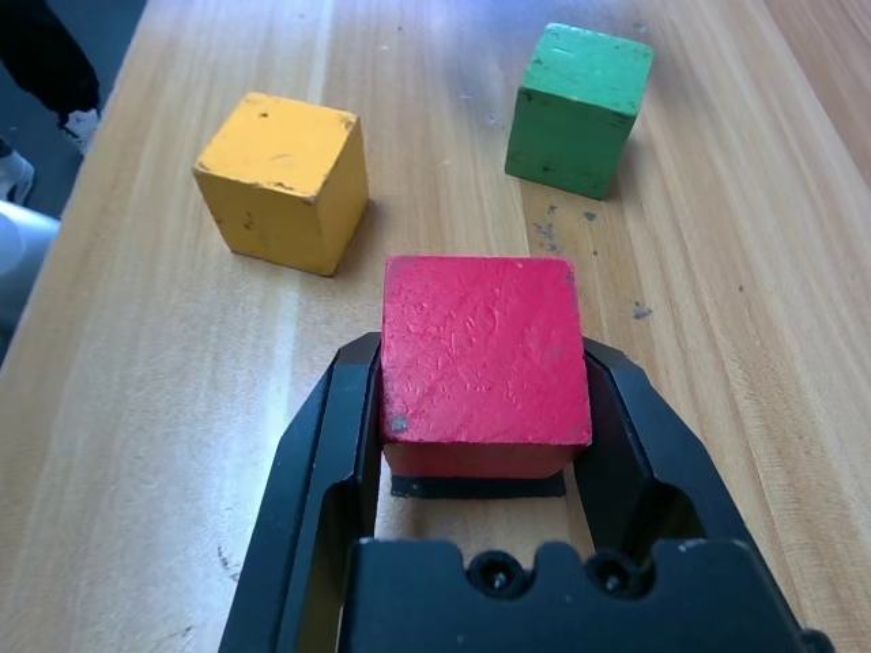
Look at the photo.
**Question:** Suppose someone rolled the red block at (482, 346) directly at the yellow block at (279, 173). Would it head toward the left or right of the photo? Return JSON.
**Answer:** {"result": "left"}

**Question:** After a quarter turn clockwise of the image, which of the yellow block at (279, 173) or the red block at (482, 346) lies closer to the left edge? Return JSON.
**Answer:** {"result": "the red block"}

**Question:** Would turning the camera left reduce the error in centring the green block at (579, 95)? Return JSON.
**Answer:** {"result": "no"}

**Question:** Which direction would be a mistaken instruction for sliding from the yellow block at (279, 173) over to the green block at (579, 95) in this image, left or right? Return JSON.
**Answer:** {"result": "left"}

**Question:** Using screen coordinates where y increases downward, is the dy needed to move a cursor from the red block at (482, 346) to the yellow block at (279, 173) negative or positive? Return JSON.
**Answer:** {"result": "negative"}

